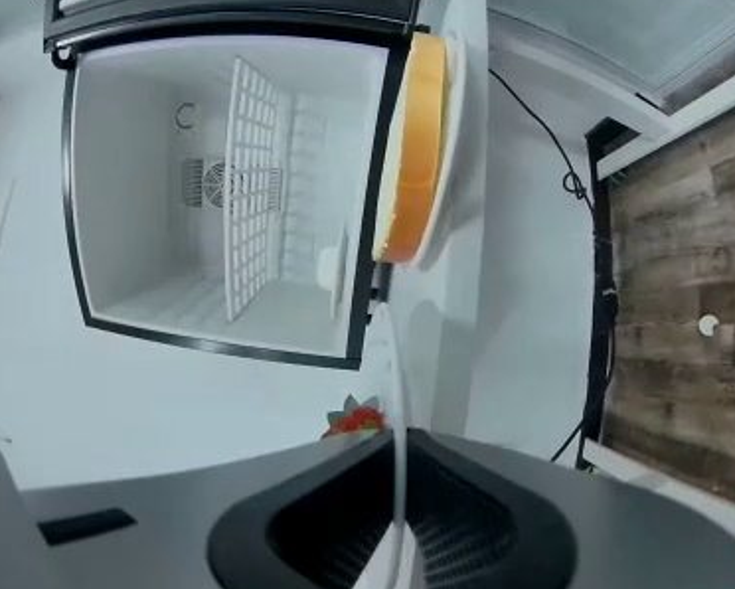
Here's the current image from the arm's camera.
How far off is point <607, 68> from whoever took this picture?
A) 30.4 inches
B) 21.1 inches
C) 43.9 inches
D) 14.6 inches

B

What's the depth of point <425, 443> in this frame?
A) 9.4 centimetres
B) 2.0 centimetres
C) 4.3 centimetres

A

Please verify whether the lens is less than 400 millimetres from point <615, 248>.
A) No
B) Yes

A

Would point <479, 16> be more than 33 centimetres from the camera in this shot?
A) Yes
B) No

B

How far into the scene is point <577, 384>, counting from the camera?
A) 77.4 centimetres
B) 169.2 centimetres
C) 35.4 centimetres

A

